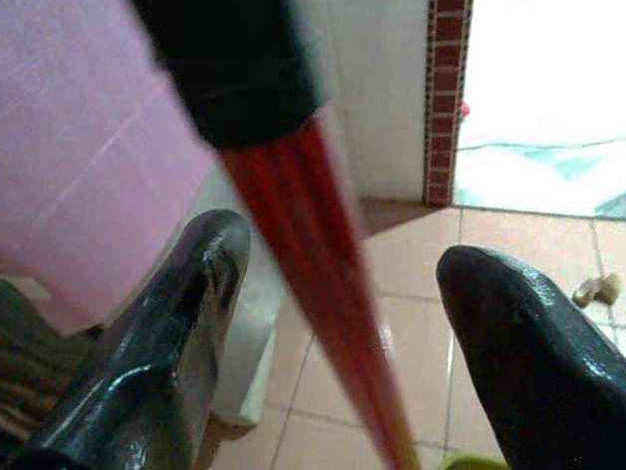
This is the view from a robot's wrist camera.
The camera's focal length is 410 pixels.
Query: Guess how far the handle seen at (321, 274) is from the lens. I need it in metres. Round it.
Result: 0.08
